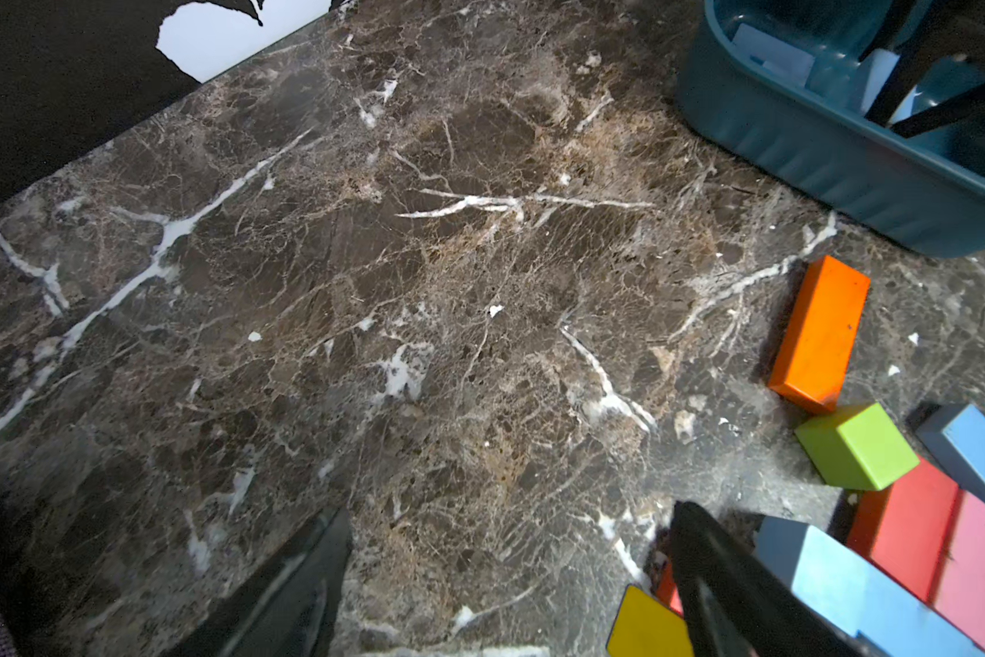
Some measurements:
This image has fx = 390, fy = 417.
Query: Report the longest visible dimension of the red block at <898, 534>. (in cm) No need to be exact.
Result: That's around 6 centimetres.
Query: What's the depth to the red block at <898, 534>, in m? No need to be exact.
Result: Close to 0.19 metres.
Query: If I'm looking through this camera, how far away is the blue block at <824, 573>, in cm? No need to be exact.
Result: Maybe 17 centimetres.
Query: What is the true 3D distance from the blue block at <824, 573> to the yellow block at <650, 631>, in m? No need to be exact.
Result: roughly 0.08 metres
